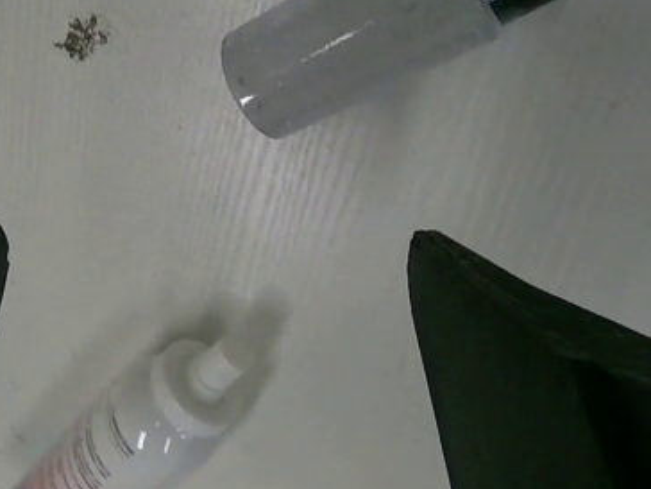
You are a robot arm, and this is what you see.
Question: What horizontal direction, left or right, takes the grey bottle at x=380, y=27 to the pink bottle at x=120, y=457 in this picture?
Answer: Left.

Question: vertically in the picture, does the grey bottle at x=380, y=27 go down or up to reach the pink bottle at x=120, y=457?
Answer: Down.

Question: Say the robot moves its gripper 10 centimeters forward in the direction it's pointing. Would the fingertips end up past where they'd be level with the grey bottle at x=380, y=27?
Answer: Yes.

